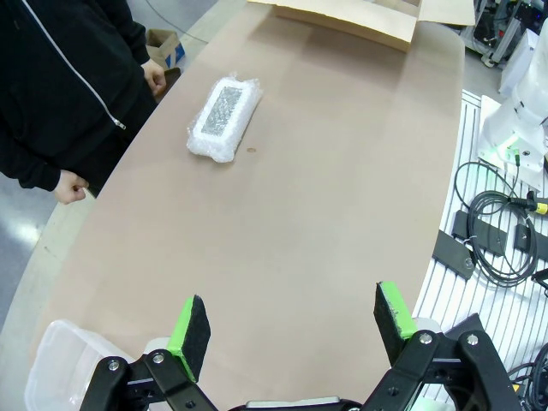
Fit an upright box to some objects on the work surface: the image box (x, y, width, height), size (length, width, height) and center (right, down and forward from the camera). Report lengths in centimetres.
bubble wrapped white box: [187, 77, 75, 86], [16.9, 8.5, 5.0], [-8.6, -15.5, 54.4] cm

